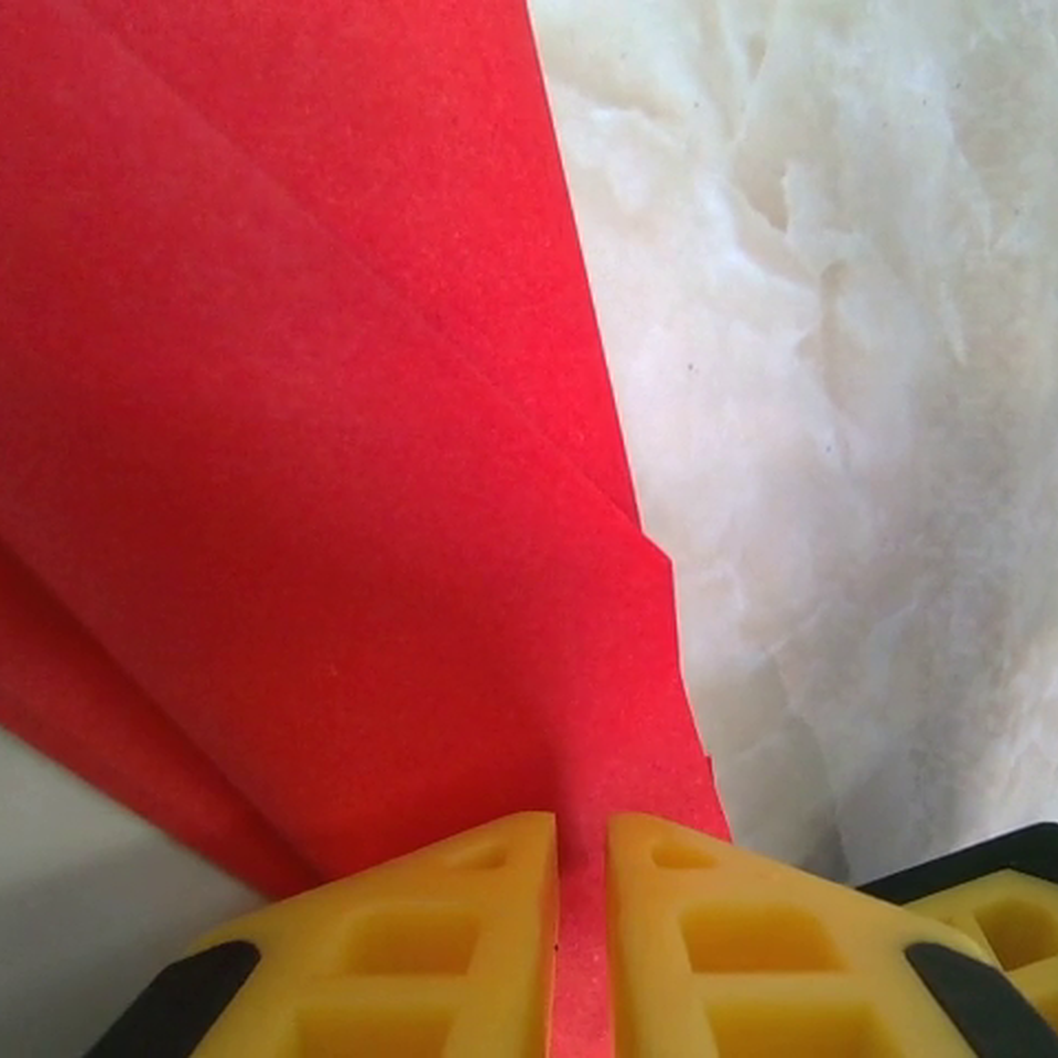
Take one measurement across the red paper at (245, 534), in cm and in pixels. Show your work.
Physical span ≈ 3.4 cm
Opposite edges: (120, 663), (437, 338)
Apparent span = sqrt((437 - 120)^2 + (663 - 338)^2) = 454 px
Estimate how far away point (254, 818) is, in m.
0.071
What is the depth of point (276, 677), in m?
0.068
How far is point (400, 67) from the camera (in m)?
0.070
